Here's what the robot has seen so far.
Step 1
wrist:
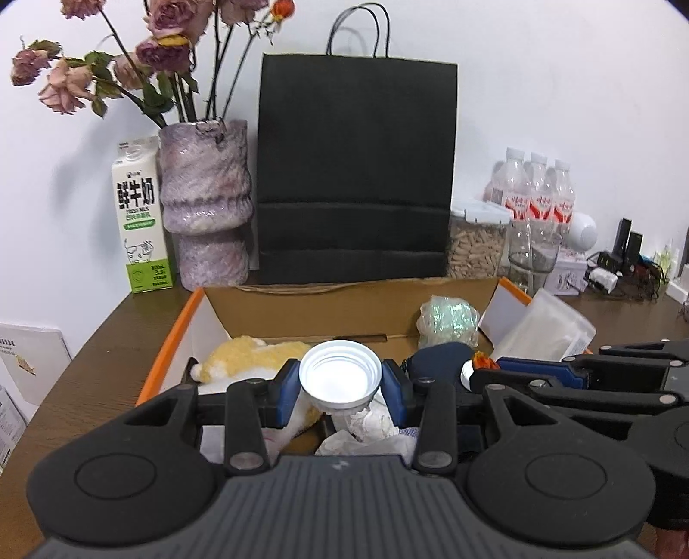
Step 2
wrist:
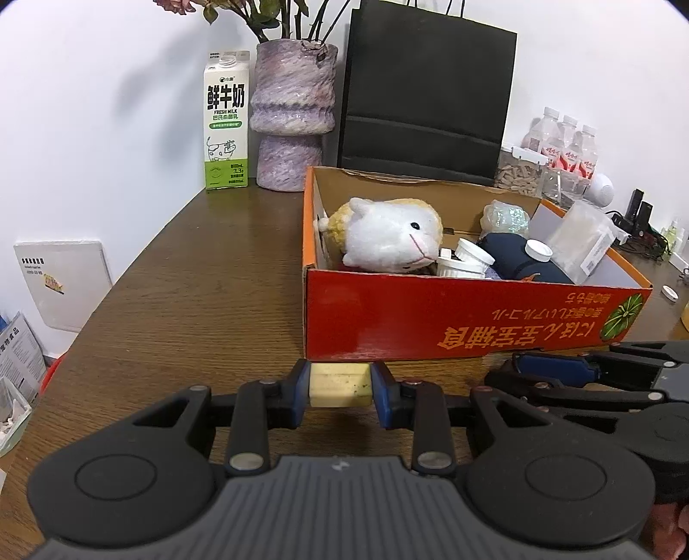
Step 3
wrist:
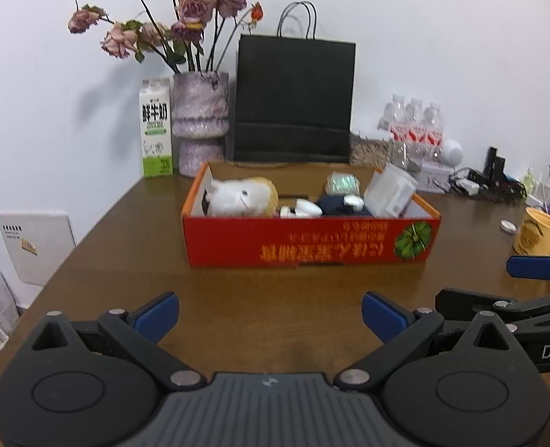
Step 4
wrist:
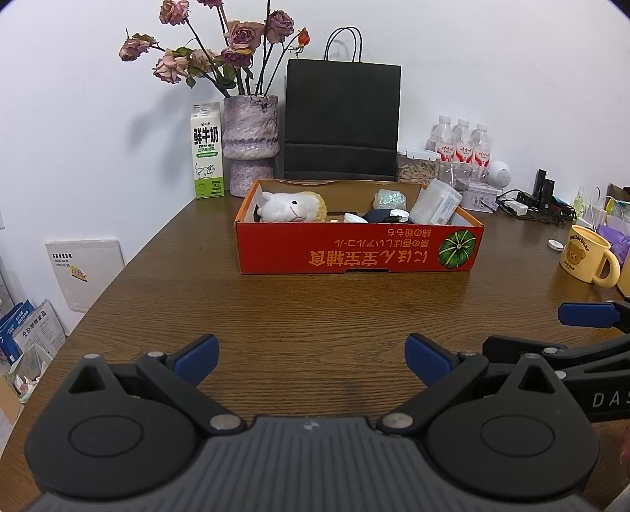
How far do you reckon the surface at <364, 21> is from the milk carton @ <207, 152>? About 52.6 cm.
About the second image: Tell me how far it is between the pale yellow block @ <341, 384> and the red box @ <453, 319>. Approximately 9.0 cm.
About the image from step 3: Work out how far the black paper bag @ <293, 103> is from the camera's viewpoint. The camera is 58.2 cm from the black paper bag @ <293, 103>.
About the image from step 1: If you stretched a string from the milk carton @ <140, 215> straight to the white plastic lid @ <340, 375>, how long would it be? Roughly 40.8 cm.
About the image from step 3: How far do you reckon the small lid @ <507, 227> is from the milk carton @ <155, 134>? roughly 82.1 cm
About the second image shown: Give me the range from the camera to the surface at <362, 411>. Roughly 17.8 cm from the viewpoint.
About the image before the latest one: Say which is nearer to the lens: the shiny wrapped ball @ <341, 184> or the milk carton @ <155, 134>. The closer one is the shiny wrapped ball.
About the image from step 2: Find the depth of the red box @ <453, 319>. The depth is 19.0 cm.
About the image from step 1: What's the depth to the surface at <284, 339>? 33.5 cm.
